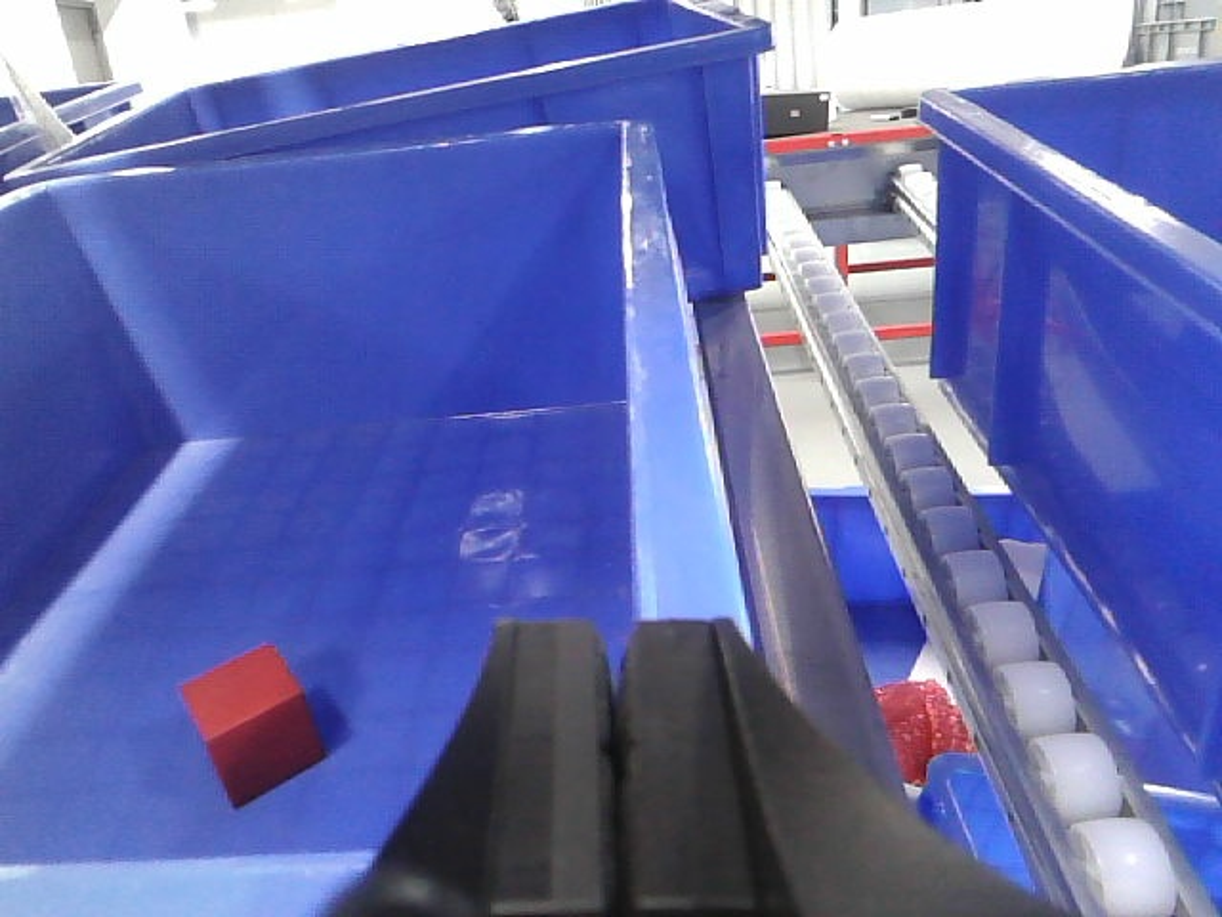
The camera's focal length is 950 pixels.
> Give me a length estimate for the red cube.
48 mm
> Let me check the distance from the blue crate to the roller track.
250 mm
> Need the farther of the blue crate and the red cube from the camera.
The red cube
